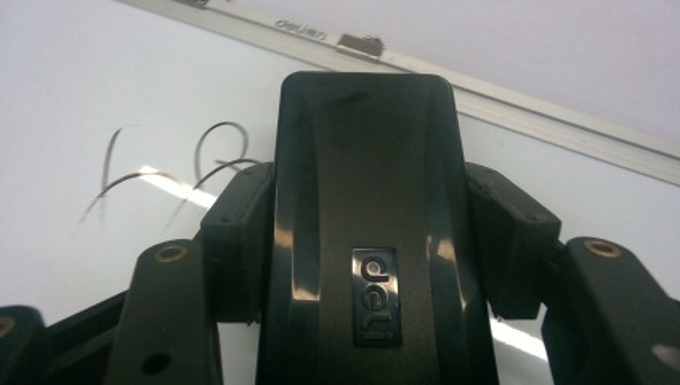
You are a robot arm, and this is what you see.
How far away does the black whiteboard eraser at pixel (364,241) sit from the point where this was shot (cm)? Answer: About 7.7 centimetres.
What's the 3D distance the black whiteboard eraser at pixel (364,241) to point (302,21) (cm)? Answer: About 12.7 centimetres.
Compare the depth of point (623,40) and point (416,204). Which is farther? Answer: Point (623,40).
Tell me if point (302,21) is farther away than point (647,159). Answer: Yep.
Quick one: depth of point (446,188) (cm)? Answer: About 8.4 centimetres.
Depth to point (242,210), please. (Unit: cm) Answer: About 7.1 centimetres.
